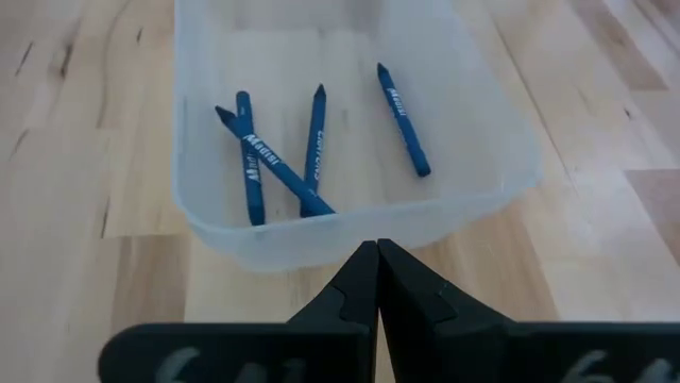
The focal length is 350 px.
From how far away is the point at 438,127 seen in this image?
0.22 meters

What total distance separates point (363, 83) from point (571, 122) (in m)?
0.15

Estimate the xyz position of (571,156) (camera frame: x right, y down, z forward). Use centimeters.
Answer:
(14.8, -2.5, 22.2)

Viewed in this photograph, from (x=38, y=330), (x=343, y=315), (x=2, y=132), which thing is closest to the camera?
(x=343, y=315)

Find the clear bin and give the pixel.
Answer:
(351, 230)

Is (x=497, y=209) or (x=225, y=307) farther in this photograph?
(x=497, y=209)

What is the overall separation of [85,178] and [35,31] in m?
0.12

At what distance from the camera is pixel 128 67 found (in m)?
0.20

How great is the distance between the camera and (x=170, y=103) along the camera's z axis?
0.639 feet

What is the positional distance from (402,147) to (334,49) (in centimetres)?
9.0

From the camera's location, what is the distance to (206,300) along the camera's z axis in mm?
146

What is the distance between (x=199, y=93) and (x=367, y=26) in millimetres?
135

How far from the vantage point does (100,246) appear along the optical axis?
151mm

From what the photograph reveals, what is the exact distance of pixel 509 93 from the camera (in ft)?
0.80

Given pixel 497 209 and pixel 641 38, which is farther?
pixel 641 38

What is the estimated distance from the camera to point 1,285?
5.41 inches

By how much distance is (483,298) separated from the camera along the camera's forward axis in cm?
16.6

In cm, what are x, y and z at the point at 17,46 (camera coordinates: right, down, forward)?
(-18.9, -8.6, 19.8)
